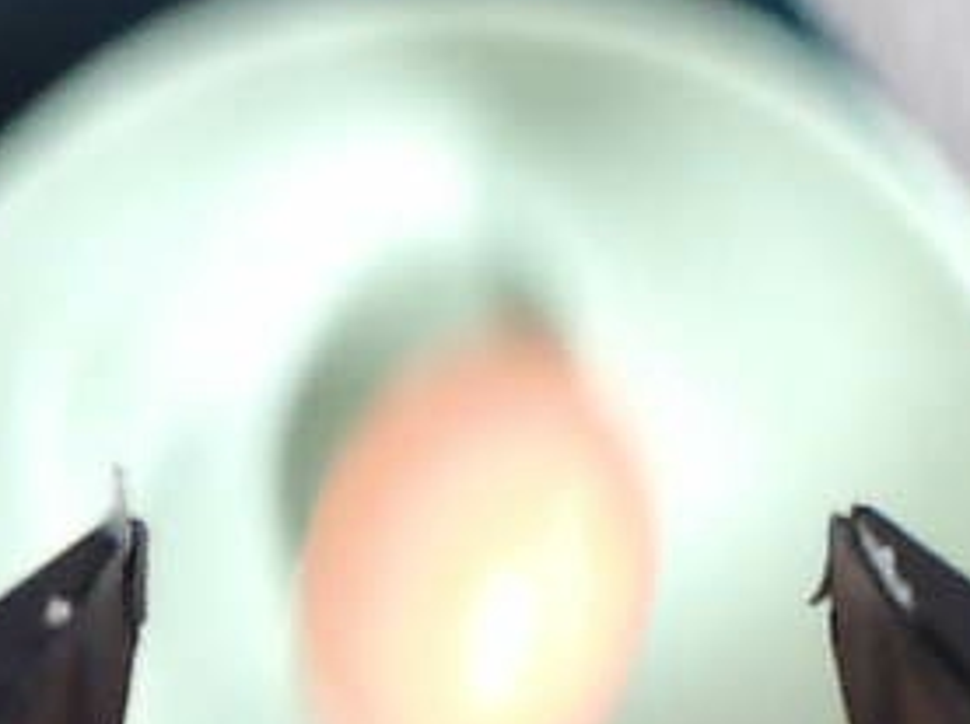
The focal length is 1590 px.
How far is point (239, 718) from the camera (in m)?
0.222
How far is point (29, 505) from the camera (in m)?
0.193
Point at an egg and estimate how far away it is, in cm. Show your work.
Pixel: (477, 547)
Edges: (302, 587), (649, 587)
Size in the image = 649 - 302 = 347 px
Physical size ≈ 4.8 cm
Distance from the camera = focal length · physical size / size in the image = 1590 · 4.8 / 347 = 22.0 cm
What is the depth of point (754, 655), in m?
0.213
